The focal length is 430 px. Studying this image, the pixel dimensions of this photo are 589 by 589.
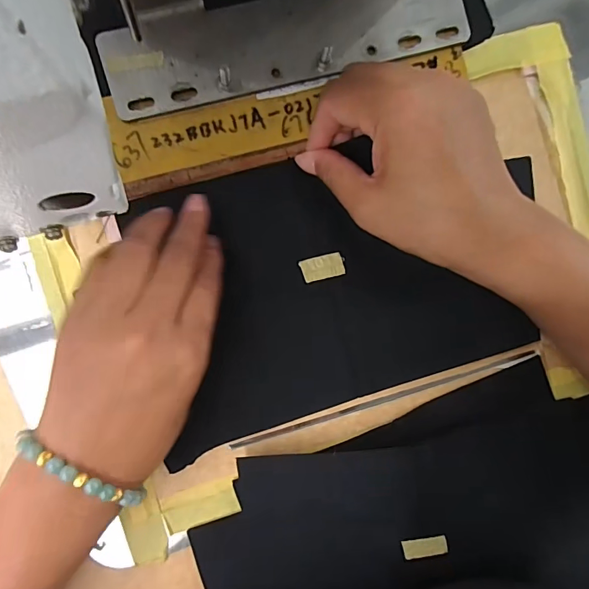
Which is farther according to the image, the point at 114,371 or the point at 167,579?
the point at 167,579

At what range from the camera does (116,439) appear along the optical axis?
19.4cm

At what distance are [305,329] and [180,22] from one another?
192mm

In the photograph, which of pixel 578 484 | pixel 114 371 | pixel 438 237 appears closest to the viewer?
pixel 114 371

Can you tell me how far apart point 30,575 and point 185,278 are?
15.5 cm

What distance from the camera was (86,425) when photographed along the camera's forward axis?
0.189 meters

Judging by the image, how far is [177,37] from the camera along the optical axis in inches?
10.36

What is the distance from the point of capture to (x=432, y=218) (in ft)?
0.706

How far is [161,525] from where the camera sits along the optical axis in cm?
25.1

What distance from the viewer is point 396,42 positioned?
275 millimetres

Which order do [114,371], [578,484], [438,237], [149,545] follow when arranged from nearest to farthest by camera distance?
[114,371] → [438,237] → [149,545] → [578,484]

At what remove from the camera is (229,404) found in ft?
0.845

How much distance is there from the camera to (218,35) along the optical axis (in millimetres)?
266

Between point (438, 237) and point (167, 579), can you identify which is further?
point (167, 579)

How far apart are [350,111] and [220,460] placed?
0.210 m

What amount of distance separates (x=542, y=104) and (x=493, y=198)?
0.134 m

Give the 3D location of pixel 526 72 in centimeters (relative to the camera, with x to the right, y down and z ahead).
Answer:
(15.3, -14.5, 29.4)

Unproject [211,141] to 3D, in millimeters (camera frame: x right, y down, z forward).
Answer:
(-49, -89, 264)

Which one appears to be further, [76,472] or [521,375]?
[521,375]

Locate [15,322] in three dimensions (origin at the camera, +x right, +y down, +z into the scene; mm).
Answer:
(-163, 18, 254)

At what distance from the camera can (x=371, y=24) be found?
27.6 centimetres

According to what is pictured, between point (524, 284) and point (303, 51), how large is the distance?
185 mm

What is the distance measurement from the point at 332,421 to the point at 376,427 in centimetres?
2.8
